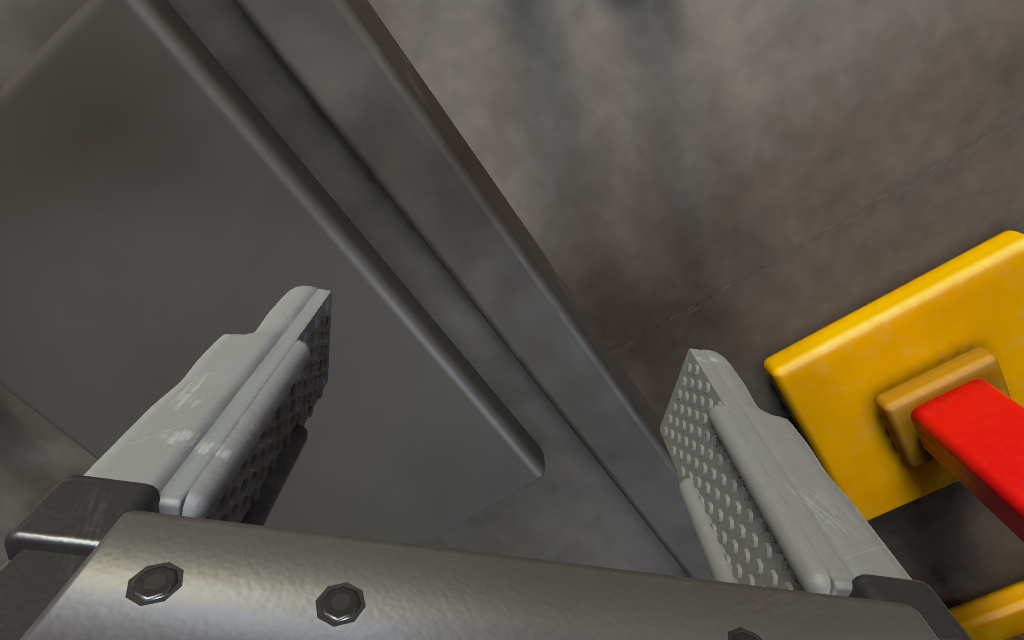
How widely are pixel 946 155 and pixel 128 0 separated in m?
1.67

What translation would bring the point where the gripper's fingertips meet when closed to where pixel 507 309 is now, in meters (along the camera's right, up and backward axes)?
(-0.002, 0.020, -0.289)

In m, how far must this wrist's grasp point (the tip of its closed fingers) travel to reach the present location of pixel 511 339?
0.30

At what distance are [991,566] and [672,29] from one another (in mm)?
2179

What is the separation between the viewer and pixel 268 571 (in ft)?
0.19

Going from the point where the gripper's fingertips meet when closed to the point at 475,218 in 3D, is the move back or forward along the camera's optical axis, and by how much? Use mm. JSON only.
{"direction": "forward", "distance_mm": 257}

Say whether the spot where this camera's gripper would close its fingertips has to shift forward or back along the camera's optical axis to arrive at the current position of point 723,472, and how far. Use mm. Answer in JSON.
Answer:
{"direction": "back", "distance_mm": 31}

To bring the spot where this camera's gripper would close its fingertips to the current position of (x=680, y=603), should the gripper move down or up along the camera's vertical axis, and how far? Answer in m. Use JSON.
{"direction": "down", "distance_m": 0.020}

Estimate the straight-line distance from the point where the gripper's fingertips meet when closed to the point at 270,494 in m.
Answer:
0.07

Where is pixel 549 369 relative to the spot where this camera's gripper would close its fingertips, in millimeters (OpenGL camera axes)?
(33, -29, -314)

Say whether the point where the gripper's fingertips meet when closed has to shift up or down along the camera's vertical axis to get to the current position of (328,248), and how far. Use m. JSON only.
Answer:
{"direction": "up", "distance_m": 0.064}

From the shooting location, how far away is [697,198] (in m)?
1.41

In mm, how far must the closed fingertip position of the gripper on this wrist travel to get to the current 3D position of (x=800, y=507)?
78

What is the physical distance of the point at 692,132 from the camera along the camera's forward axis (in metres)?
1.33

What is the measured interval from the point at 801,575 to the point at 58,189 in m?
0.49

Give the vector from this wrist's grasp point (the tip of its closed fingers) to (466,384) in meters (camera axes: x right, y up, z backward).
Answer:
(-0.036, -0.042, -0.311)

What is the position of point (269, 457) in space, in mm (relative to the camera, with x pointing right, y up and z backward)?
(-48, -27, -111)

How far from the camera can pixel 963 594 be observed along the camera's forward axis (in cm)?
205.8

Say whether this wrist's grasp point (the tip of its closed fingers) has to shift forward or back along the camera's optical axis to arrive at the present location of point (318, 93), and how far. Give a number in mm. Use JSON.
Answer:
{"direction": "forward", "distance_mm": 219}

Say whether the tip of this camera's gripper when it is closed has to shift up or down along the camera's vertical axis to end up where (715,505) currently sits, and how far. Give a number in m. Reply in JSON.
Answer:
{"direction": "down", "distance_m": 0.029}
